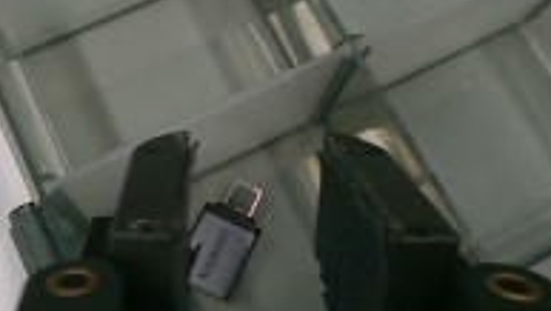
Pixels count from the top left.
Tell me how far into the scene the spot at <378, 75> sits, measured from the camera. [cm] Leave out the unit.
14.6
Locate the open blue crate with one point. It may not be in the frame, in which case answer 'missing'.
missing
What's the camera depth reading for the small adapter, in cm? Leave out the unit. It may not be in the frame, in which case answer 'missing'.
13.9
